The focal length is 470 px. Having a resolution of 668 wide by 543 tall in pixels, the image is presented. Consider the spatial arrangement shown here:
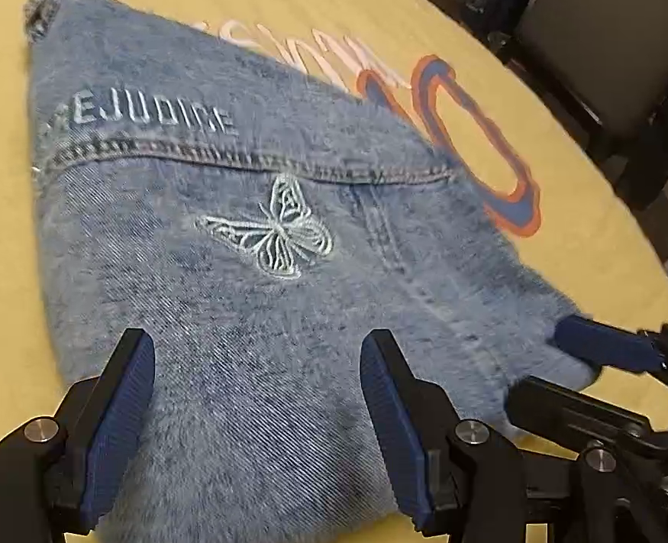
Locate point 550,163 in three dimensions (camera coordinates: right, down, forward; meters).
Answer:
(0.240, -0.110, 0.468)

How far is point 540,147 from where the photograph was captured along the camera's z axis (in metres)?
0.48

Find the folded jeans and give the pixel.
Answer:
[251,259]

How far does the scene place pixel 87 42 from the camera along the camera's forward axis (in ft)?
0.71

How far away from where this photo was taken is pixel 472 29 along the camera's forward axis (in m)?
1.49

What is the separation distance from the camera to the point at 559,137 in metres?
0.53

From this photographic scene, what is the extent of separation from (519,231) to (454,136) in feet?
0.35

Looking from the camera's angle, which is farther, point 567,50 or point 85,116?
point 567,50

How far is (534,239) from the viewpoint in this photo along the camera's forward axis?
1.217 ft

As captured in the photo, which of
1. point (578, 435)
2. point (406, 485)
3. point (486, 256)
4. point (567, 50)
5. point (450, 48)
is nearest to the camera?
point (406, 485)

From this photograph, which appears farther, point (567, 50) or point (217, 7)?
point (567, 50)

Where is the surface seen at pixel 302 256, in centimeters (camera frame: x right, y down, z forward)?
(-1.3, -0.6, 19.8)

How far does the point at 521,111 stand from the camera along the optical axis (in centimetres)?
51.9

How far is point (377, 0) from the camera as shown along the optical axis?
0.57m

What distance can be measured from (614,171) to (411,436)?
53.08 inches

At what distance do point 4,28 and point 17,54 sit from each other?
49 mm

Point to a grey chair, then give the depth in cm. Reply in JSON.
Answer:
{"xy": [611, 24], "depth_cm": 83.0}

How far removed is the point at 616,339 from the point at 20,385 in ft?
0.88

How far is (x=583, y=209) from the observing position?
441 mm
